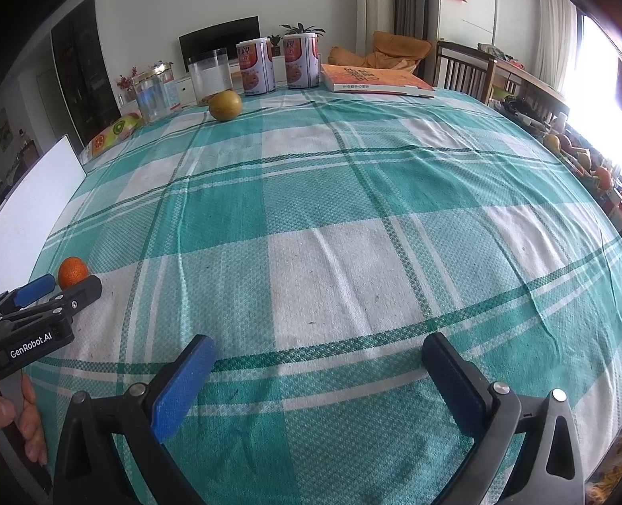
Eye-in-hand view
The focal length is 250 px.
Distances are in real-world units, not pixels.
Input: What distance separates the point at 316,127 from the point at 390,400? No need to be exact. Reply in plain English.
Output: The real-world distance between the point at 316,127 and the point at 390,400 is approximately 27 centimeters.
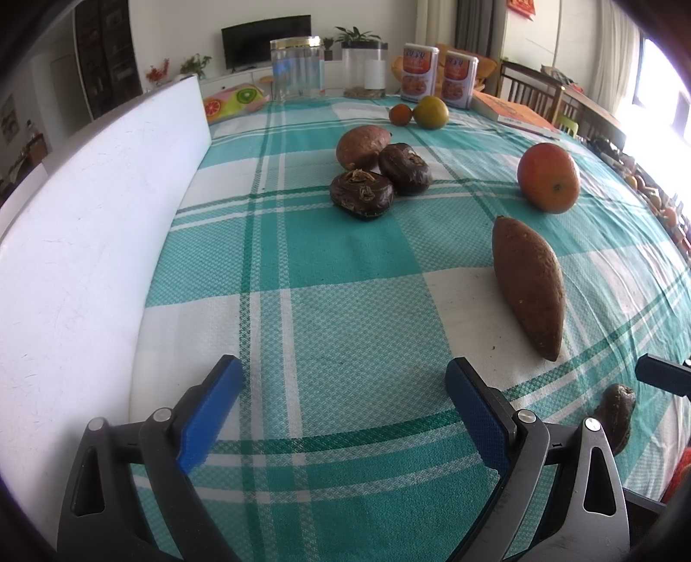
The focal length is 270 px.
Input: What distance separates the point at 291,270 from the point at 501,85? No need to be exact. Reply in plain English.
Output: The real-world distance between the point at 291,270 and the point at 501,85 is approximately 254 centimeters.
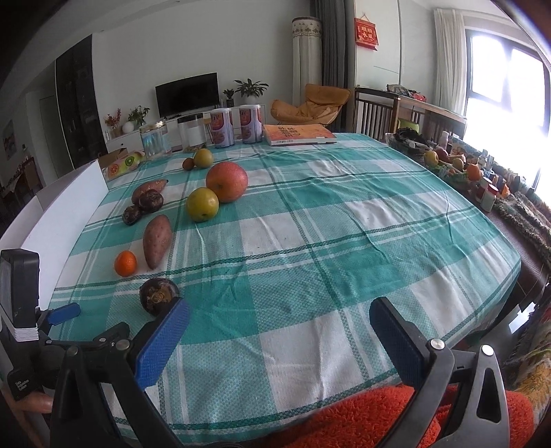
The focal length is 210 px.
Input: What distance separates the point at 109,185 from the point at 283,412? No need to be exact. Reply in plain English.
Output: The real-world distance between the point at 109,185 and the point at 283,412 is approximately 67 centimeters.
